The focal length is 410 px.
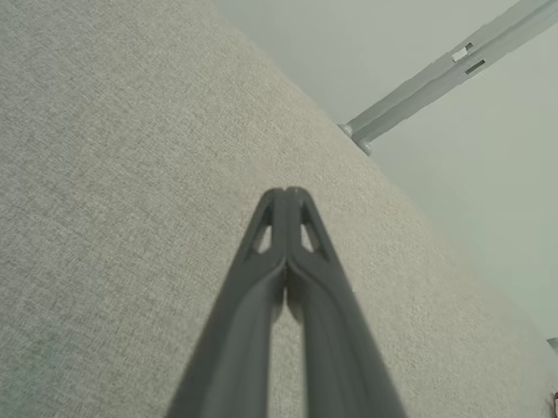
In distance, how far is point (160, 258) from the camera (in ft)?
0.603

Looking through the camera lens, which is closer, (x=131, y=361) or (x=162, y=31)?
(x=131, y=361)

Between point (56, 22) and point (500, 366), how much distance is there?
0.476m

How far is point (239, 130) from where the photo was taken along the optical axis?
271 mm

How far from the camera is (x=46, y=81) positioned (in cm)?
18.0

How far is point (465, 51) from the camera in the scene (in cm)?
65.9

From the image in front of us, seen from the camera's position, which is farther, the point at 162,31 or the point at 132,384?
the point at 162,31

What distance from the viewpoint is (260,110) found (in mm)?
306

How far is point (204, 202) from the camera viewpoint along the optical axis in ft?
0.715

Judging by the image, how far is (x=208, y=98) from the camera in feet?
0.865

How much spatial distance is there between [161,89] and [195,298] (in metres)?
0.126

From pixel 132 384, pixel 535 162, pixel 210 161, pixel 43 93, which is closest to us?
pixel 132 384

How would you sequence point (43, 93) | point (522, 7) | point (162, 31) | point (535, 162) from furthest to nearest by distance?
point (535, 162) > point (522, 7) > point (162, 31) > point (43, 93)

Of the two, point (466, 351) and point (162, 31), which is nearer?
point (162, 31)

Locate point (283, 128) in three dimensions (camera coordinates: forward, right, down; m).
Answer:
(0.318, 0.004, -0.065)

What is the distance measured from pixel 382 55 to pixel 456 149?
258 mm

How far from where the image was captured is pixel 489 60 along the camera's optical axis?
2.182 ft

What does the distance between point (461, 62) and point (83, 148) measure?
0.673 meters

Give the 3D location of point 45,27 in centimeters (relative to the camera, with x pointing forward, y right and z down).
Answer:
(19.3, -11.8, -9.2)

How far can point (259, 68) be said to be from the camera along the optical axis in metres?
0.343

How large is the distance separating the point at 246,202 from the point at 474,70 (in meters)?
0.612

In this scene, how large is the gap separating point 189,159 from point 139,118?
3.4cm

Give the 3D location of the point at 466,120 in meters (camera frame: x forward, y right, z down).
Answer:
(0.751, 0.354, -0.167)
